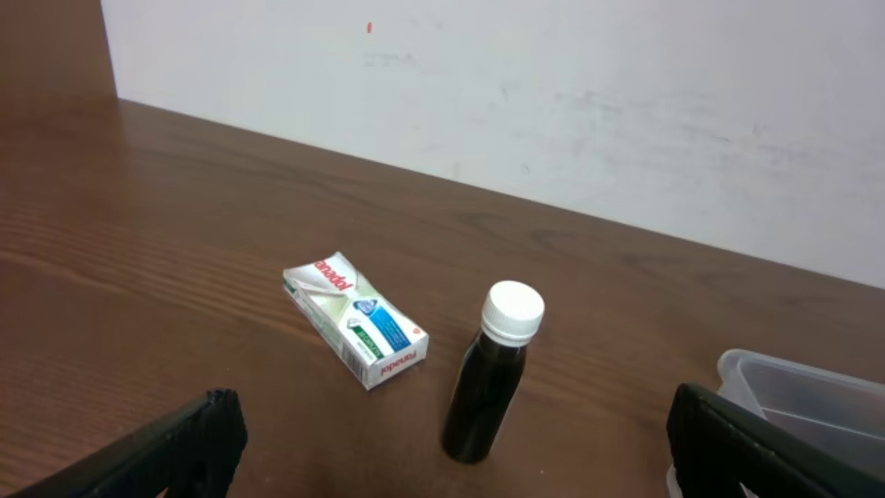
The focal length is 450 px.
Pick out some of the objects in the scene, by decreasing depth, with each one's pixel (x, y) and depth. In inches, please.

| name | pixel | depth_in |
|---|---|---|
| clear plastic container | [840, 415] | 10.1 |
| black bottle | [491, 370] | 9.1 |

